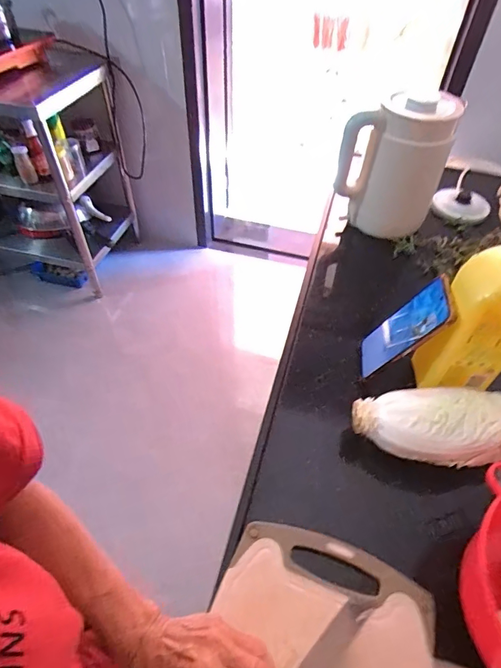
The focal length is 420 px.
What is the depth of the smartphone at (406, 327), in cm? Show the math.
Edges: (360, 368), (449, 293)
Physical size across the line of sight ≈ 15.0 cm
Apparent size = √((449 − 360)² + (368 − 293)²) = 116 px
Distance from the camera = focal length × physical size / apparent size = 420 × 15.0 / 116 = 54.3 cm
